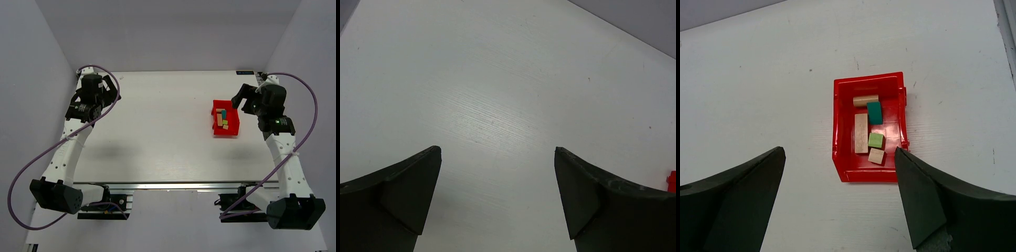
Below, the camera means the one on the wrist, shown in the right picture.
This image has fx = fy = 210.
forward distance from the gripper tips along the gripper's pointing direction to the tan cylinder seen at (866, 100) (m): 0.210
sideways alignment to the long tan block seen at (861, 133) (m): right 0.030
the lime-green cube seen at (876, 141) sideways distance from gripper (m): right 0.056
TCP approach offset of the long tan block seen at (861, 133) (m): 0.156
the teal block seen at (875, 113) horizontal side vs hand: right
